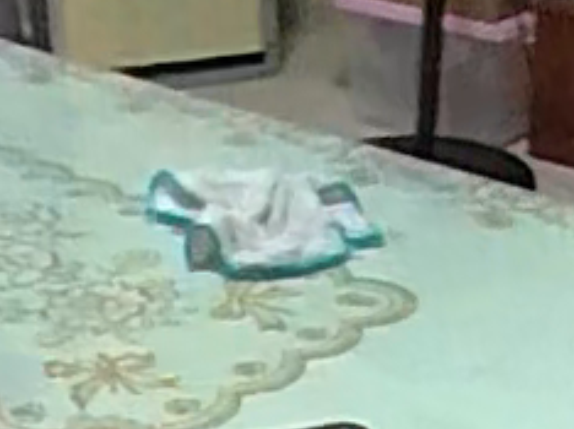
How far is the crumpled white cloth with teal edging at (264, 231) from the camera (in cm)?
101.1
